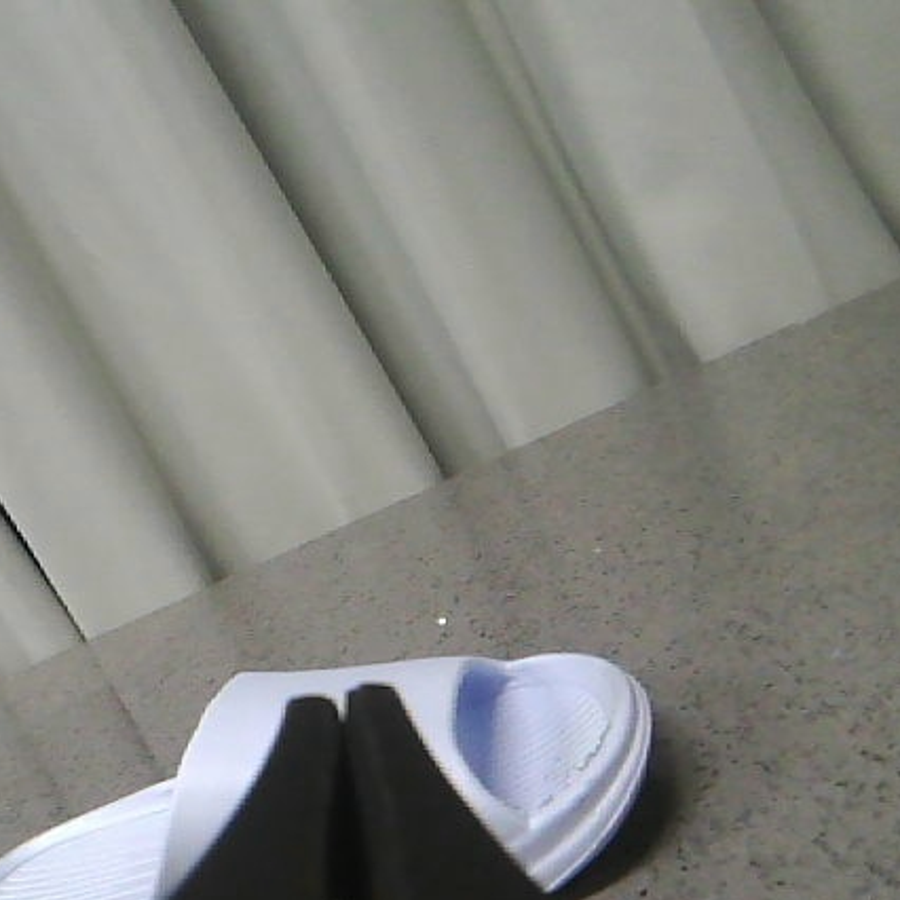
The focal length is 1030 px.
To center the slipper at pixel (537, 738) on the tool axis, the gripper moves 57 mm to the right and 104 mm down.
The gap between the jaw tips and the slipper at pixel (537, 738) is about 197 mm.
